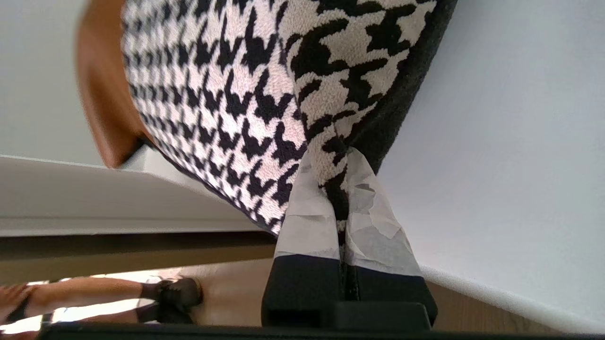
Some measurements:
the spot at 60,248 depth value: 60.3 cm
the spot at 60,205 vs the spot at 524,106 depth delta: 30.9 cm
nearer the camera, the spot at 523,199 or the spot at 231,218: the spot at 523,199
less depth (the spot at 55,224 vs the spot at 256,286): the spot at 55,224
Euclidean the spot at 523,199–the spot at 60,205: 57.0 cm
